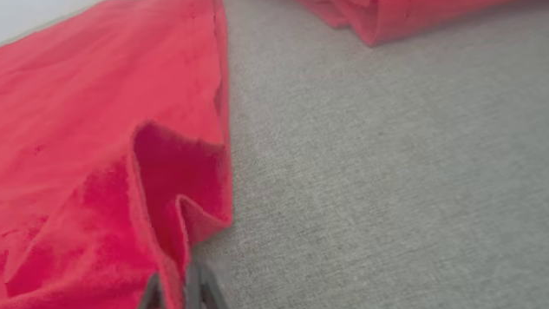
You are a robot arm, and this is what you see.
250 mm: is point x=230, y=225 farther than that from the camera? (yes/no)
no
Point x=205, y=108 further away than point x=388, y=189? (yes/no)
yes
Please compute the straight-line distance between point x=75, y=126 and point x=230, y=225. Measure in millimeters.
105 mm
